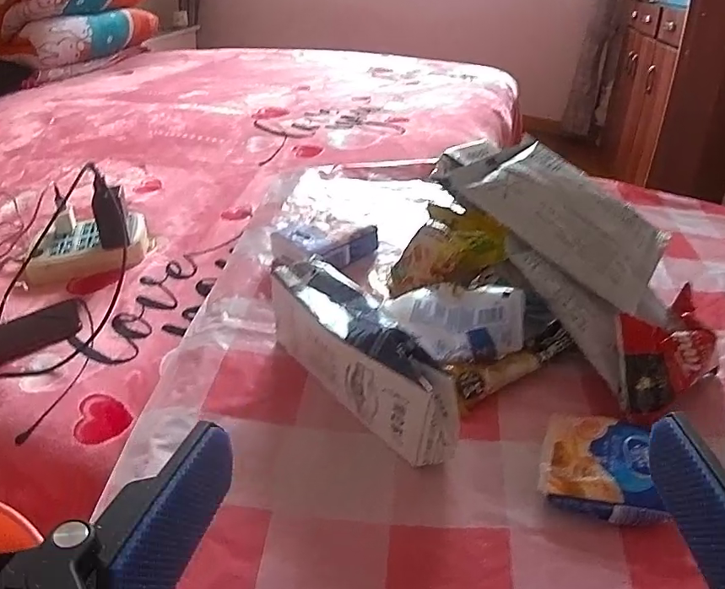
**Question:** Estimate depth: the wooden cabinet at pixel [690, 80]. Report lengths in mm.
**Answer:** 1299

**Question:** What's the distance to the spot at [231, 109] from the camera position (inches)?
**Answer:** 42.8

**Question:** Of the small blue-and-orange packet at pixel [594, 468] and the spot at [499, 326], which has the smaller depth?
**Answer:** small blue-and-orange packet at pixel [594, 468]

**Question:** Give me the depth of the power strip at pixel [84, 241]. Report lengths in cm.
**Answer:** 59.9

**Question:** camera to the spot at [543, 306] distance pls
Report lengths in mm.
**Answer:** 344

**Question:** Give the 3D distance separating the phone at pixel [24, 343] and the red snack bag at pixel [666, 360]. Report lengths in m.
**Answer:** 0.577

